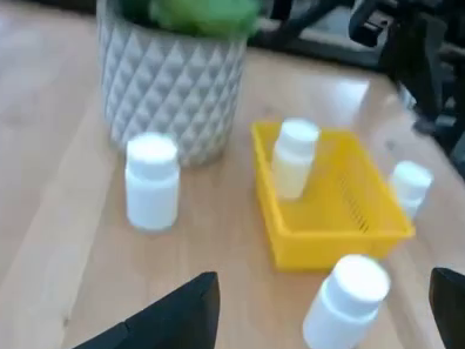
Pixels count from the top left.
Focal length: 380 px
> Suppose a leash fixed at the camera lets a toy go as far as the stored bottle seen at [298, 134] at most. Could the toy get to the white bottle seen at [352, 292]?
Yes
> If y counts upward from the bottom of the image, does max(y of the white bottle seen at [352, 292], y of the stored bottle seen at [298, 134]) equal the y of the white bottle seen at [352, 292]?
No
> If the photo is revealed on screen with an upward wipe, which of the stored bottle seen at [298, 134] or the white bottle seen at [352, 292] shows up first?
The white bottle
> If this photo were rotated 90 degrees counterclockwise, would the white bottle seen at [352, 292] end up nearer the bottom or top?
Top
